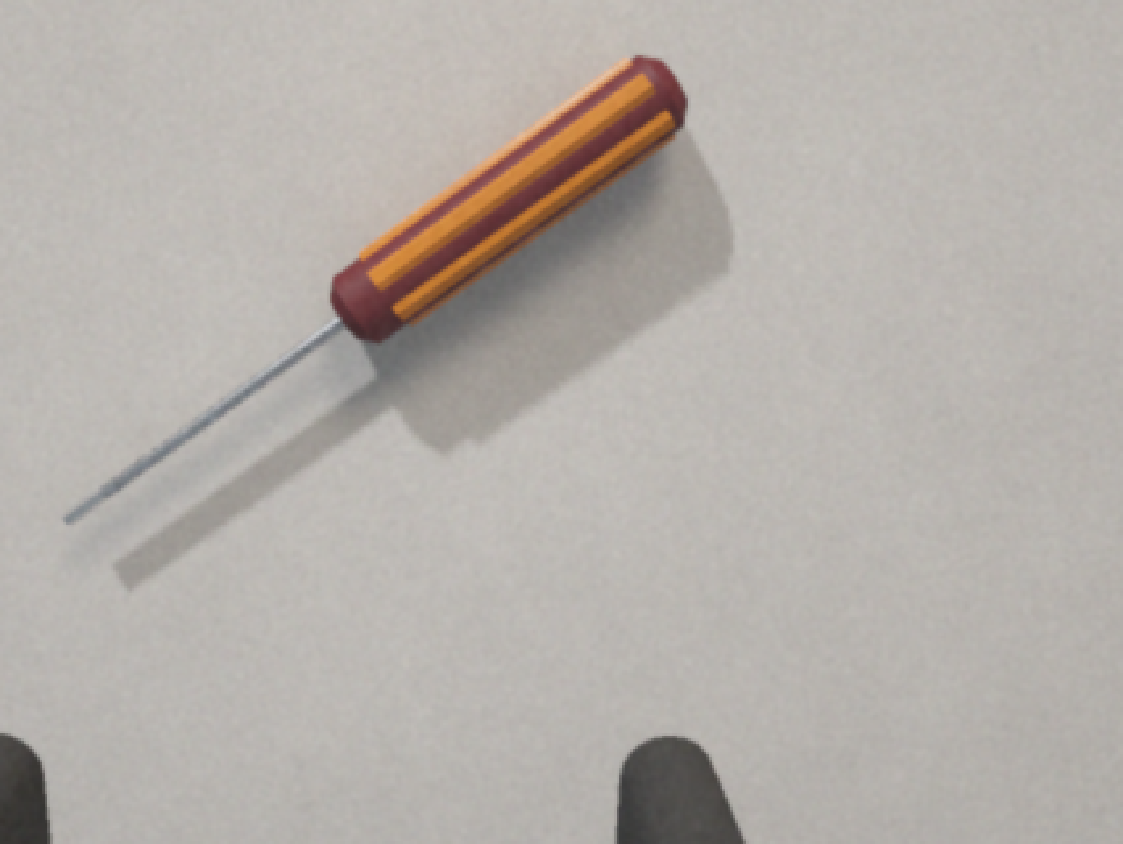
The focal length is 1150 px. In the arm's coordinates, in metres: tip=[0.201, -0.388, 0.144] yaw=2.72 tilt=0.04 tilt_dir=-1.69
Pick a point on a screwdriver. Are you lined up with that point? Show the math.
Screwdriver: at (473, 225)
Going straight down, the gripper lands at: (391, 481)
Offset right in the picture ≈ 0.017 m
Offset up in the picture ≈ 0.055 m
Picture right, in the arm's axes = (cos(yaw), sin(yaw)) = (cos(2.72), sin(2.72)) = (-0.912, 0.409)
Picture up, in the arm's axes = (-sin(yaw), cos(yaw)) = (-0.409, -0.912)
Move = offset right × picture right + offset up × picture up = 0.017 × (-0.912, 0.409) + 0.055 × (-0.409, -0.912) = (-0.038, -0.043) m
Target = tip + move = (0.201, -0.388) + (-0.038, -0.043) = (0.163, -0.431) m
Length of the move = √((-0.038)² + (-0.043)²) = 0.057 m
Lined up (within 0.02 m)? 0.057 ≥ 0.02, so no
